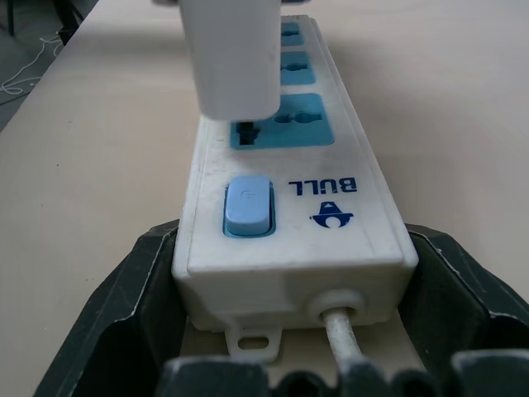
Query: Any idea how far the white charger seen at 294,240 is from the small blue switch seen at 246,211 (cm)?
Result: 1.3 centimetres
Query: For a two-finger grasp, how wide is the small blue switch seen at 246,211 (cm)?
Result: 1.1 centimetres
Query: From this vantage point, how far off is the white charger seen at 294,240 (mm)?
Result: 75 millimetres
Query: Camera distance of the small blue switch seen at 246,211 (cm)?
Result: 7.6 centimetres
